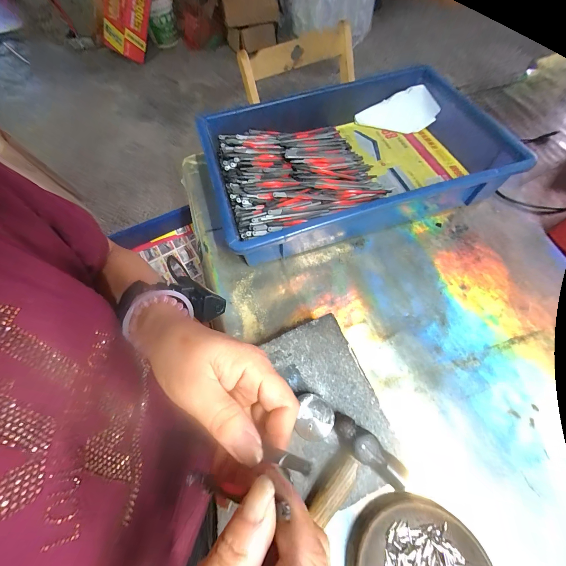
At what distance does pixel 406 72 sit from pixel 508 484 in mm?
597

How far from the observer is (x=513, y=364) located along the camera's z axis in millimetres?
295

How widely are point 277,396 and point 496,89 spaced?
780 millimetres

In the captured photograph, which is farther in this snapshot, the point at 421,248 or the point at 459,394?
the point at 421,248

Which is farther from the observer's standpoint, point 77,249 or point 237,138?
point 237,138

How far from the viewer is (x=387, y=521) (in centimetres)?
23.1

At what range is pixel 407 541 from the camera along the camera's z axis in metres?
0.227

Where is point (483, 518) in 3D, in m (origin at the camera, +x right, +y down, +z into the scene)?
(0.189, 0.222, 0.239)

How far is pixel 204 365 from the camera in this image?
16.4 cm

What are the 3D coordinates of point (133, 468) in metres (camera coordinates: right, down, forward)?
(-0.116, 0.144, 0.196)

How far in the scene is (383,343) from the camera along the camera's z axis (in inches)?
12.39

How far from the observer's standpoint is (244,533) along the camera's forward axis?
0.110m

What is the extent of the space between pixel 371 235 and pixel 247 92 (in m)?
0.700

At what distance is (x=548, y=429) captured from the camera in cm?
26.4

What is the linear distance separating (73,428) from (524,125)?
87.2 centimetres

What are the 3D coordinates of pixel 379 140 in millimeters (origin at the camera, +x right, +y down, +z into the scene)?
(183, -270, 480)

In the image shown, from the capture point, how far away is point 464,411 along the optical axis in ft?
0.907

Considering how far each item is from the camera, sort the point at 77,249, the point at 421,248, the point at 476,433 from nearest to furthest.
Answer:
the point at 77,249 < the point at 476,433 < the point at 421,248

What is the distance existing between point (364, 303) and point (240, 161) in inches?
11.41

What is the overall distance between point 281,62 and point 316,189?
1.999ft

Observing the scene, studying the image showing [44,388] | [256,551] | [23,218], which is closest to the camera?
[256,551]

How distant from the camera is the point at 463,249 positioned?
1.200 ft

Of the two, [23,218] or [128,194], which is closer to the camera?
[23,218]
